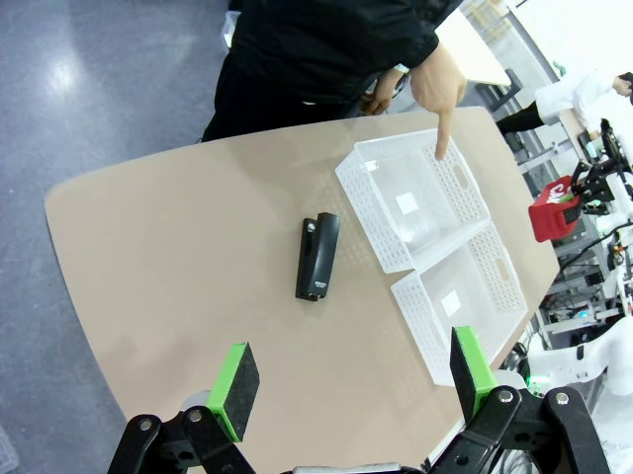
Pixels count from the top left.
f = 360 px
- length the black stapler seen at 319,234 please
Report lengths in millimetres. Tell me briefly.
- close to 118 millimetres
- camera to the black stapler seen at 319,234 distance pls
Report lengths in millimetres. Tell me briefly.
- About 471 millimetres.
